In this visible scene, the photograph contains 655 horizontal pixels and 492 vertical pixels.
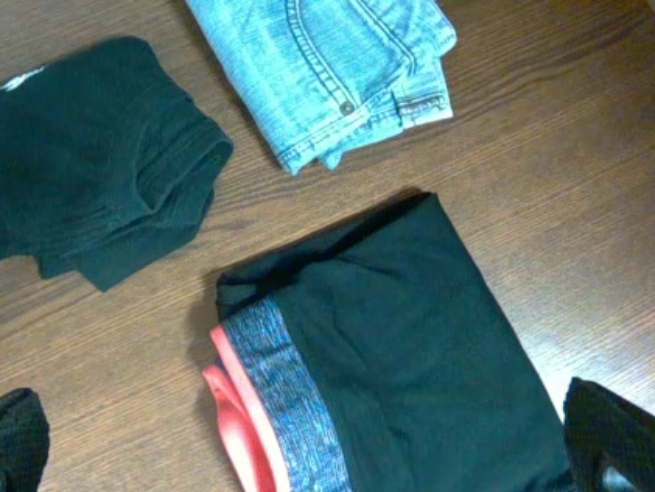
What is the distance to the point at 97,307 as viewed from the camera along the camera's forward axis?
13.36 inches

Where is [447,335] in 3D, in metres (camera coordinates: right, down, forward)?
(0.079, 0.060, 0.348)

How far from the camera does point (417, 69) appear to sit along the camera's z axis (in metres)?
0.350

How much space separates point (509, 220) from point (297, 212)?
15.7cm

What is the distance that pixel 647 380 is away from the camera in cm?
38.1

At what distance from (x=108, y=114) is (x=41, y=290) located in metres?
0.131

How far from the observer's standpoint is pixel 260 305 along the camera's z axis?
31.9cm

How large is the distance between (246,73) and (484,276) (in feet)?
0.730

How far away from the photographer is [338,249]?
1.174 ft

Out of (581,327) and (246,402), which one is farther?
(581,327)

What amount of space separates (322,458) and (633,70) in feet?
1.247

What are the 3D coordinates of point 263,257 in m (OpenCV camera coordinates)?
(-0.046, 0.008, 0.358)

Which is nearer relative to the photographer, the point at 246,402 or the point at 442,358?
the point at 246,402

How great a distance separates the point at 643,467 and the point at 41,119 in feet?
1.183

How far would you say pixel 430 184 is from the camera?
15.06 inches

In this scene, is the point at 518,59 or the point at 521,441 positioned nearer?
the point at 521,441

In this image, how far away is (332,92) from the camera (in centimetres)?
33.9

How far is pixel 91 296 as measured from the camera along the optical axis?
13.37 inches

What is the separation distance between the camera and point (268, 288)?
1.103ft

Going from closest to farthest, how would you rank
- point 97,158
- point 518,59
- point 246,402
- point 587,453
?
point 587,453
point 246,402
point 97,158
point 518,59

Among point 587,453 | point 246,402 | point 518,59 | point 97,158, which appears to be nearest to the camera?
point 587,453

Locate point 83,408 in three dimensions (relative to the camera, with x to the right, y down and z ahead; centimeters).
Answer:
(-16.5, 11.0, 32.9)

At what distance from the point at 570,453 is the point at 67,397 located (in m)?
0.328
